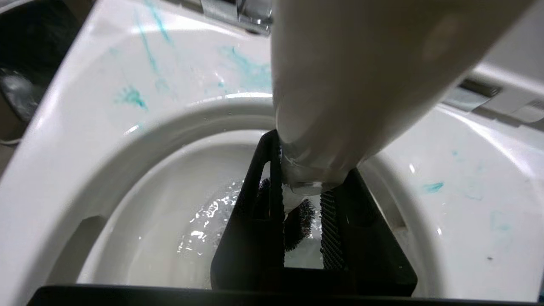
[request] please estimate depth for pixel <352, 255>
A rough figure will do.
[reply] 72 millimetres
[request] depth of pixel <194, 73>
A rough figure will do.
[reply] 202 millimetres
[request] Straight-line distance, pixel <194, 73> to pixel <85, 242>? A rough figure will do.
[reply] 163 millimetres
